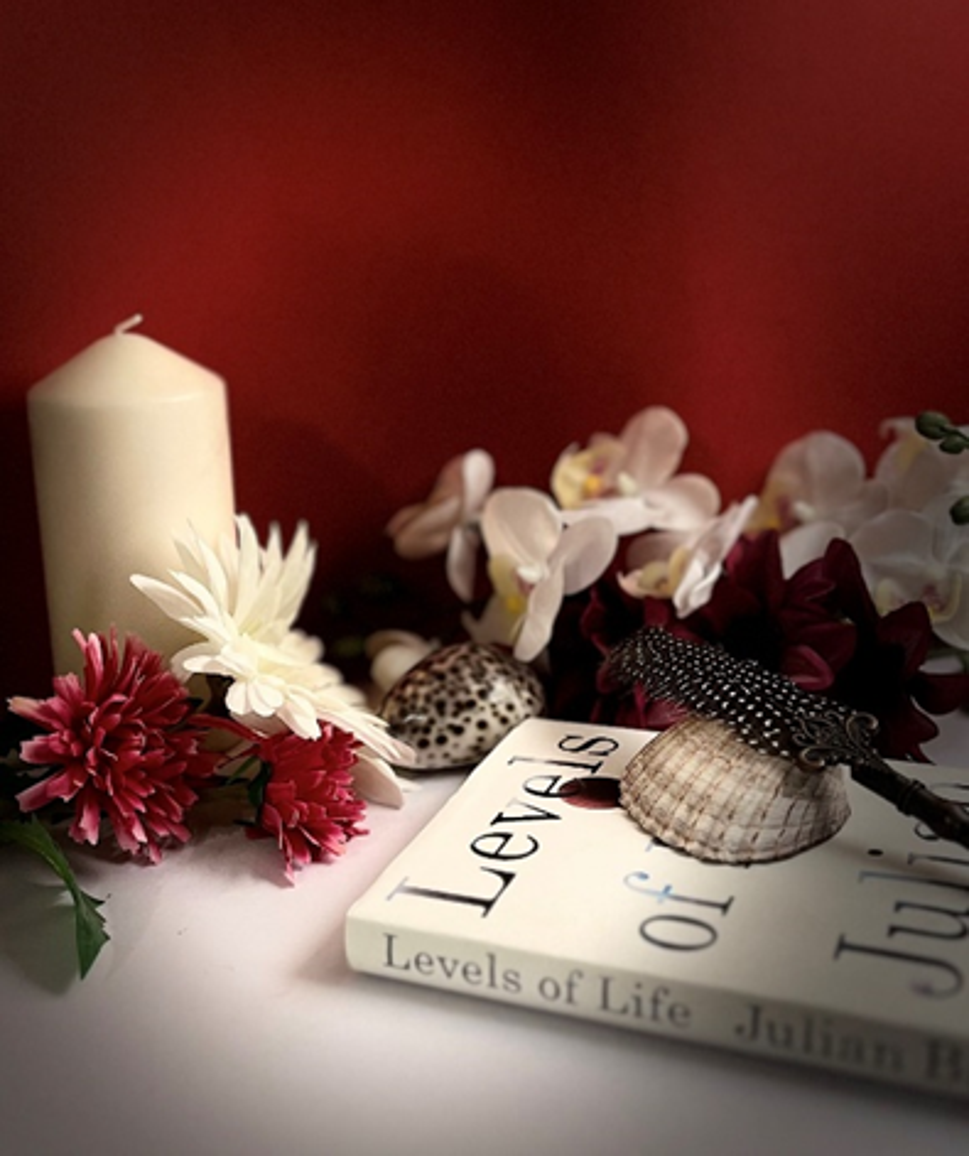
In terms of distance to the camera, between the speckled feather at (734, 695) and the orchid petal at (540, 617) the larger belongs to the orchid petal.
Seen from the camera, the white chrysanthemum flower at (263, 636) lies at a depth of fifty-seven centimetres.
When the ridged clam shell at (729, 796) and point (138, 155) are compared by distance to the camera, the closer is the ridged clam shell at (729, 796).
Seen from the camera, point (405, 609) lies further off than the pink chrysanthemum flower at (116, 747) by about nineteen centimetres.
